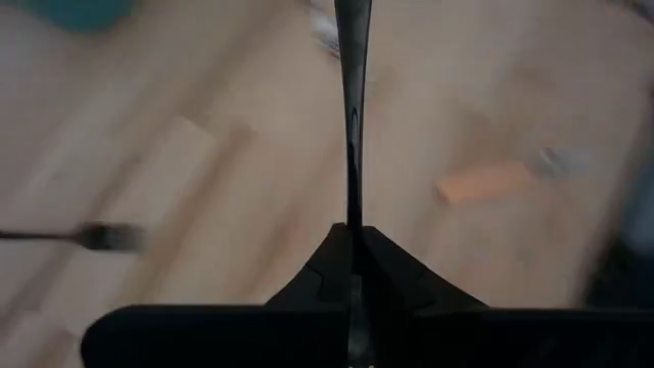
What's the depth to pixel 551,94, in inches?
15.4 in
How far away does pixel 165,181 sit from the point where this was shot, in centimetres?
29.9 cm
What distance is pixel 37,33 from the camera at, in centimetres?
28.5 cm
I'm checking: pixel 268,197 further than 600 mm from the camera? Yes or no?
no
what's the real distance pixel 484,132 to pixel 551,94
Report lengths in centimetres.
10.6 cm
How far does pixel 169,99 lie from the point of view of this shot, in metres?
0.304 m
